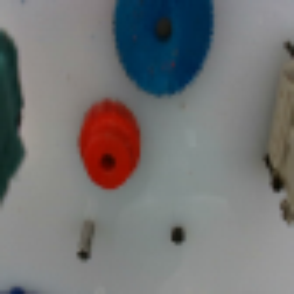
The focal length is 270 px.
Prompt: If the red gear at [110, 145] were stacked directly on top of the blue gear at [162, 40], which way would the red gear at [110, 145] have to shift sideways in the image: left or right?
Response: Right.

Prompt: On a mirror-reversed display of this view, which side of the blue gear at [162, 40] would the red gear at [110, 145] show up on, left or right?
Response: Right.

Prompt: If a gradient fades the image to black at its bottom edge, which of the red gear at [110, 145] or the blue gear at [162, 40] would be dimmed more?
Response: The red gear.

